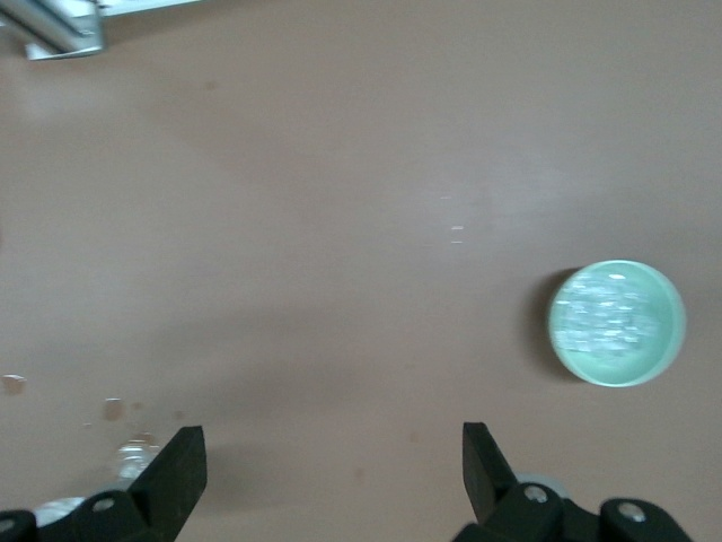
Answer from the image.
Looking through the camera, pixel (182, 434) is about 14 centimetres away.
Pixel (490, 154) lies at roughly 50 centimetres from the camera.
A string stretched from pixel (341, 412) to pixel (546, 329) would measure 26 centimetres.
The range from the camera to pixel (229, 180) is 51 centimetres.
